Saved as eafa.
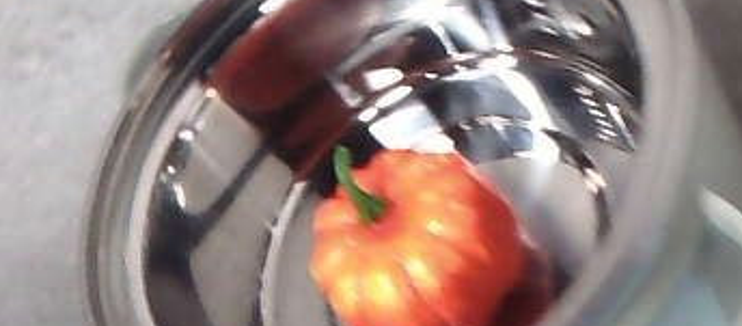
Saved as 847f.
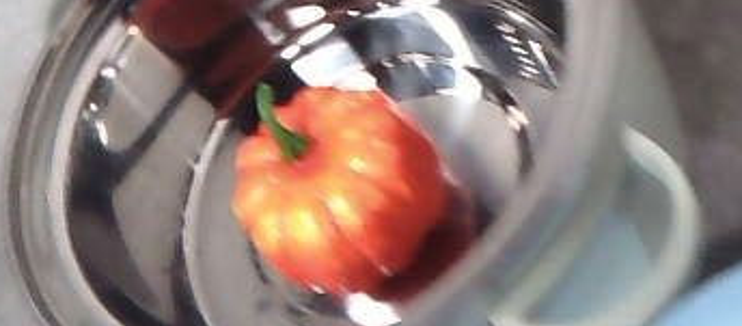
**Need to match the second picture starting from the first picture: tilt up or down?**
down

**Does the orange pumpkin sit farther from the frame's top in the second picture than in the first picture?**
no

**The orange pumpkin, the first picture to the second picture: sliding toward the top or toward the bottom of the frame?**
toward the top

